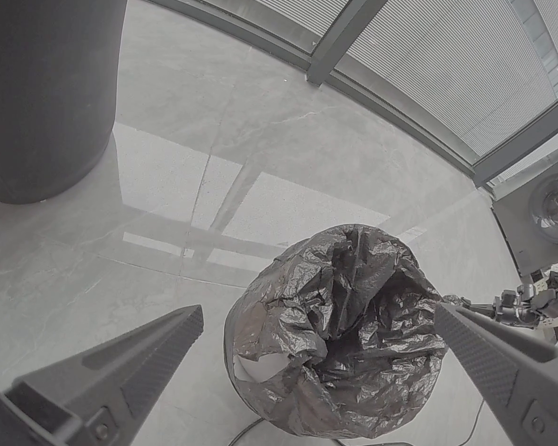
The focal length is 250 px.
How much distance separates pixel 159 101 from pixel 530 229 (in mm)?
2014

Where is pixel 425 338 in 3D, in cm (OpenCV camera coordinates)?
(17.7, 15.1, 26.4)

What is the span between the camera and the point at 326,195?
2.158ft

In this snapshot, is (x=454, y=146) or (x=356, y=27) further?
(x=454, y=146)

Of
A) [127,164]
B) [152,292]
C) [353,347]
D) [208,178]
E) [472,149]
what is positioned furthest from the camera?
[472,149]

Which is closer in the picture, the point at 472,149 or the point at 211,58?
the point at 211,58

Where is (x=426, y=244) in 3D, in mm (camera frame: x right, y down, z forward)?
(525, 89, 789)

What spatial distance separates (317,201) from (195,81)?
0.481 metres

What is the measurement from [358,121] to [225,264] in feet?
2.763

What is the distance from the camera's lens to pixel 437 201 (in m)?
0.990

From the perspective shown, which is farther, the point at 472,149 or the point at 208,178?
the point at 472,149

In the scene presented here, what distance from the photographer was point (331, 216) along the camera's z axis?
631mm

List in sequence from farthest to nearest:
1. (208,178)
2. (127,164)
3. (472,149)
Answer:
(472,149) → (208,178) → (127,164)

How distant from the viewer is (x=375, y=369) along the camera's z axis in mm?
277

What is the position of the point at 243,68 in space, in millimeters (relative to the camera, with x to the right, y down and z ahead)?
(-136, -523, 743)

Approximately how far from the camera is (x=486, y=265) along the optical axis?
966mm

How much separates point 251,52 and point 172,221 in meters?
0.757

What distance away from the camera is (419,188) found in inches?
37.62

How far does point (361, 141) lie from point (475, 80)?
0.811 meters

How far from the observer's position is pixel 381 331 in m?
0.302

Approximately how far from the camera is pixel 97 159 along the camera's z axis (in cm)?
39.5

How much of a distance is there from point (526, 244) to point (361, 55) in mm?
1559

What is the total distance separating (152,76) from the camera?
54.9cm
